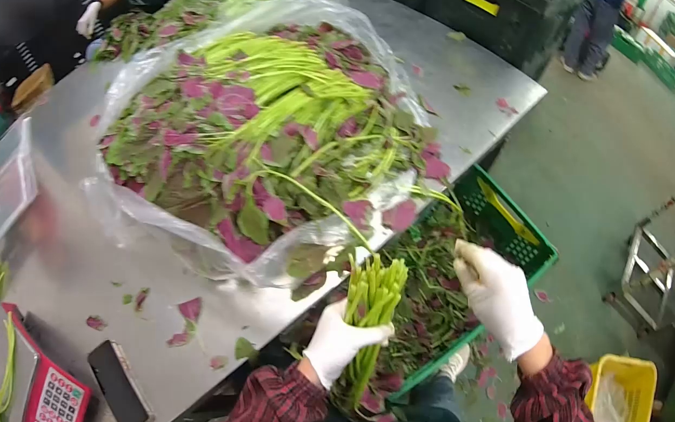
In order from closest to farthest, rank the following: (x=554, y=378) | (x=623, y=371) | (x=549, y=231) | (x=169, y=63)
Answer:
(x=554, y=378)
(x=169, y=63)
(x=623, y=371)
(x=549, y=231)

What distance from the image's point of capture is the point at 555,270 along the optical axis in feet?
4.649

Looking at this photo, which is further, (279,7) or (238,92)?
(279,7)

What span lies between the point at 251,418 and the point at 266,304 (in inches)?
8.11

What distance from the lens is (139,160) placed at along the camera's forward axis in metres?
0.469

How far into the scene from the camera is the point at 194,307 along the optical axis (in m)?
0.505

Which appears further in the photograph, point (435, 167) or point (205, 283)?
point (435, 167)

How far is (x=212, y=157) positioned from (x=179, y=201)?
0.289 feet

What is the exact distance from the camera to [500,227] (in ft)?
3.224

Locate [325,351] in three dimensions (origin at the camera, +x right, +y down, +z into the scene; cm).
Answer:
(-1.5, 16.0, 35.4)

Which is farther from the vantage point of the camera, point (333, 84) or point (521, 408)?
point (333, 84)

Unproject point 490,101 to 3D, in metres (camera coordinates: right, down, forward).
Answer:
(0.395, -0.292, 0.771)

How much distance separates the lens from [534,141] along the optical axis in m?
1.884

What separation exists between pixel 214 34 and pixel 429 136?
0.521 metres

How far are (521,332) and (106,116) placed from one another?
2.517ft

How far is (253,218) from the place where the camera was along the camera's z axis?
479 mm

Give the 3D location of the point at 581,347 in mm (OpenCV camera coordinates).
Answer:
(1163, 653, 1173)

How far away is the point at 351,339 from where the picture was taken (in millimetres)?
360

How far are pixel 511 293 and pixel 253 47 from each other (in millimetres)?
649

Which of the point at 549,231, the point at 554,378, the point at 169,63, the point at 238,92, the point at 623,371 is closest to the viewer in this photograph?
the point at 554,378

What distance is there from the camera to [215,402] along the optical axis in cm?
44.7

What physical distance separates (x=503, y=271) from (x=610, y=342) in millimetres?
1619

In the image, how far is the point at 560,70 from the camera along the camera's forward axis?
224.7cm
